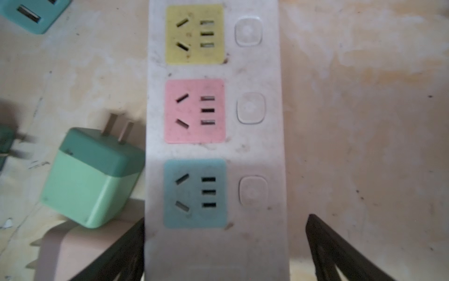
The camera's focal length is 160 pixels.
<question>which way does the power strip need to move to get to the teal cube plug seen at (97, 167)? left or right?</question>
<answer>left</answer>
<question>Gripper should approach the teal cube plug. Up or down in the image?</question>
<answer>up</answer>
<question>Gripper should back off from the power strip. Down or up in the image?</question>
<answer>down</answer>
